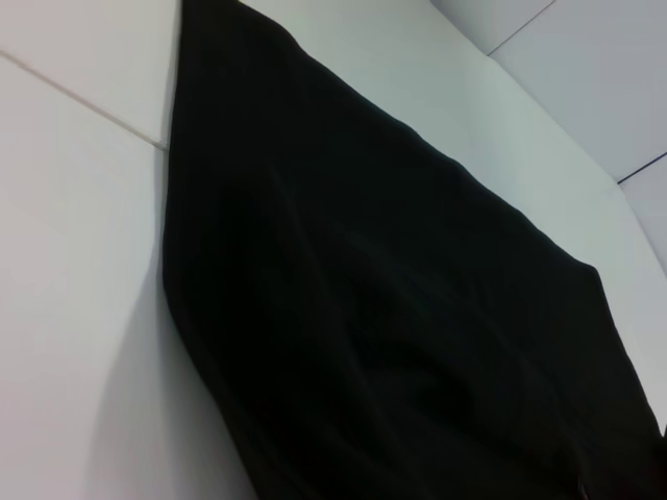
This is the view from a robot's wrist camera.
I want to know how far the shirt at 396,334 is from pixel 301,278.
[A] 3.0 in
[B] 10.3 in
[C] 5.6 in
A
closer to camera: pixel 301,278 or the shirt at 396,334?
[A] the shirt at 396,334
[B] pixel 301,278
B
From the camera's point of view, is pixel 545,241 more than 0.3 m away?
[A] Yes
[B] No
A
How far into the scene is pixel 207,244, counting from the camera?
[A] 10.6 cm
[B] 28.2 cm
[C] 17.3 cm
B
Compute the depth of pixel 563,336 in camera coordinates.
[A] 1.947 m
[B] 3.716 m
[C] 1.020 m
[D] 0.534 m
D
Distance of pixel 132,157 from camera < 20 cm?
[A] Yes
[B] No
B
